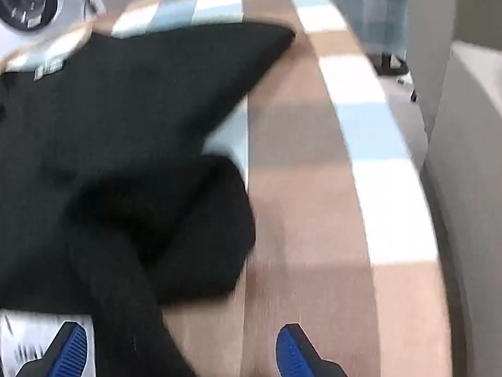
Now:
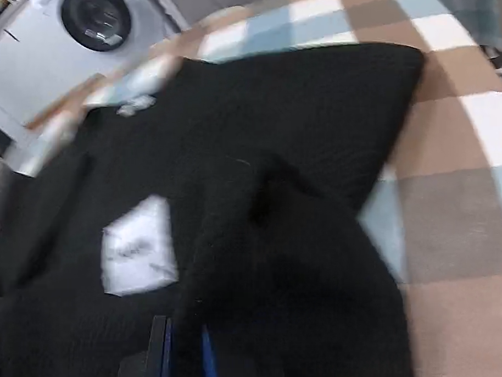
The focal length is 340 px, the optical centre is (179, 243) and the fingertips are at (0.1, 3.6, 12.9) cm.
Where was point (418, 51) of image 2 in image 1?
[293, 31]
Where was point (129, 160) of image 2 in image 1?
[39, 113]
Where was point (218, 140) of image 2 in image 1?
[114, 94]
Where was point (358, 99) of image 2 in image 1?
[230, 60]
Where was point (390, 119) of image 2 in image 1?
[249, 71]
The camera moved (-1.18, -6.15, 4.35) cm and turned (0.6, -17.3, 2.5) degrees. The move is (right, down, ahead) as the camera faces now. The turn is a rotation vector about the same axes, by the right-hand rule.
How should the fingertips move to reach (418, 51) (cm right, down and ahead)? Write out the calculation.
Match in image 1: (293, 31)
Lens distortion: too large to triangulate
Estimated depth ≈ 17.6 cm
Right of the camera ≈ 18.0 cm
Down from the camera ≈ -14.5 cm
From the fingertips = (right, down, depth) − fingertips = (18.0, -14.5, 17.6) − (0.1, 3.6, 12.9) = (17.9, -18.1, 4.7) cm
If I closed now, would that point be between the fingertips? no
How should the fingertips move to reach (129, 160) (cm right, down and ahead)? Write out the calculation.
Match in image 1: (39, 113)
Lens distortion: too large to triangulate
Estimated depth ≈ 33.0 cm
Right of the camera ≈ -5.0 cm
Down from the camera ≈ -8.3 cm
From the fingertips = (right, down, depth) − fingertips = (-5.0, -8.3, 33.0) − (0.1, 3.6, 12.9) = (-5.1, -11.9, 20.1) cm
If I closed now, would that point be between the fingertips? no
